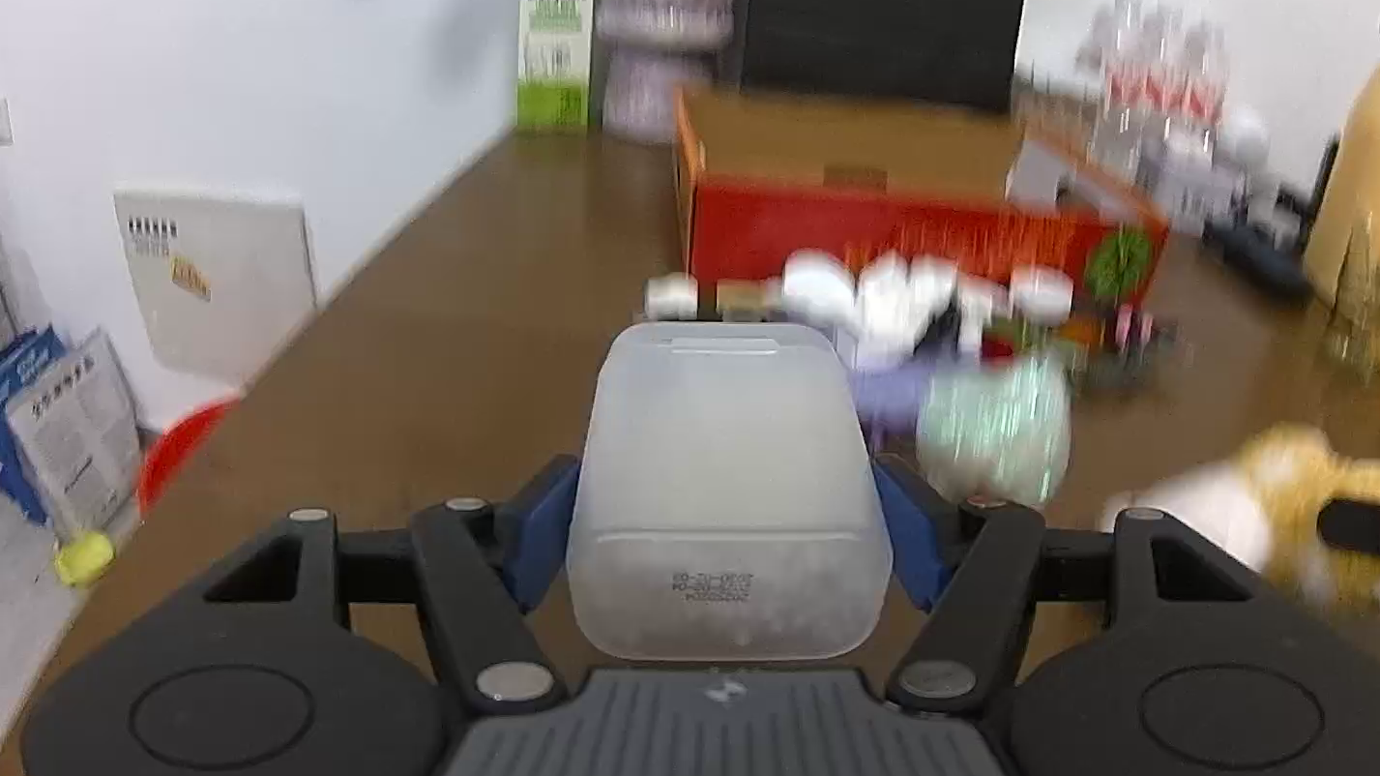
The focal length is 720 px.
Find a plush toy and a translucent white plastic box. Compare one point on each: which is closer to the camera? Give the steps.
Plush toy: pixel (1268, 497), depth: about 20.8 cm
Translucent white plastic box: pixel (726, 468), depth: about 13.1 cm
Depths: 13.1 < 20.8
Closer: translucent white plastic box
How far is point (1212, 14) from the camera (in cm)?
66.6
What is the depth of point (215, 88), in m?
0.774
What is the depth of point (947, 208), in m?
0.386
